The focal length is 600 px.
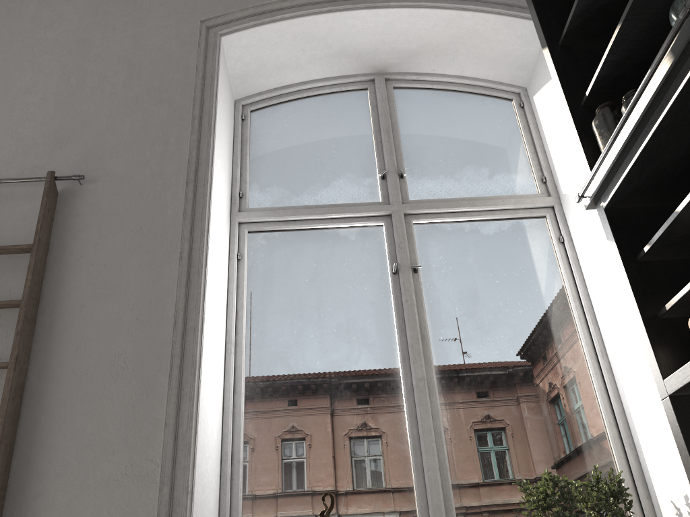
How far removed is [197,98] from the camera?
294cm

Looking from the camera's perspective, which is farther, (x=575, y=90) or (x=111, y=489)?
(x=575, y=90)

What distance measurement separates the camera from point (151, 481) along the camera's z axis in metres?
2.06

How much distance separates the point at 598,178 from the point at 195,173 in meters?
1.69

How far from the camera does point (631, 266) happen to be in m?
2.05

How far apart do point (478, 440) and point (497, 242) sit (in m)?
1.06

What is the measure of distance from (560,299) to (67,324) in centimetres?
227

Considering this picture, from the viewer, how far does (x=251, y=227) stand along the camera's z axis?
318 centimetres

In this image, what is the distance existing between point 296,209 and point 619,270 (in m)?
1.69

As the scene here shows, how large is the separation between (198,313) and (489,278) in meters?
1.49

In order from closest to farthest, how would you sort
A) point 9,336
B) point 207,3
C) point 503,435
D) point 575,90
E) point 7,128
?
point 9,336 < point 575,90 < point 503,435 < point 7,128 < point 207,3

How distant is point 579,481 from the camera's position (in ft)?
8.11

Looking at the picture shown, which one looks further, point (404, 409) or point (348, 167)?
point (348, 167)

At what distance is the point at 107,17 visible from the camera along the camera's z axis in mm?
3291

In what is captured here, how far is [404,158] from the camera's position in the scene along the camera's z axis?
3.45 meters

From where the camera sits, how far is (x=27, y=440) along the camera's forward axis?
213cm

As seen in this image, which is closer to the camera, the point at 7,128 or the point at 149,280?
the point at 149,280

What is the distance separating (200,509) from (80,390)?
0.63 metres

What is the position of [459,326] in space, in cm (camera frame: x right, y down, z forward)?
(56, 31, 292)

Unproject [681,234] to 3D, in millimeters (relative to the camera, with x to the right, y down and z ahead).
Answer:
(1083, -94, 1923)

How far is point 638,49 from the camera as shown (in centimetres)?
219

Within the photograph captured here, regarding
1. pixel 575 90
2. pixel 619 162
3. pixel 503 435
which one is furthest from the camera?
pixel 503 435

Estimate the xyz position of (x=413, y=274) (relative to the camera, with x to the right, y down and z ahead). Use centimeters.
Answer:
(35, 5, 304)
